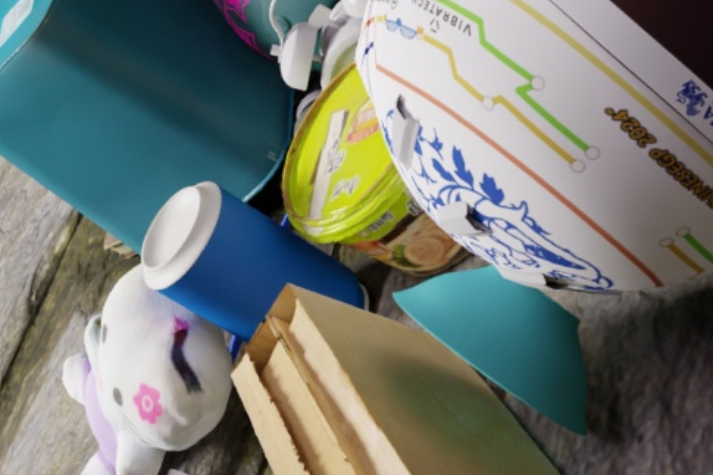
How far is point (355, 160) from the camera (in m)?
0.845
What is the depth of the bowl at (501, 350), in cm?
70.1
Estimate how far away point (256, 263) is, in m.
0.868
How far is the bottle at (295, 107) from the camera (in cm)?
112.2
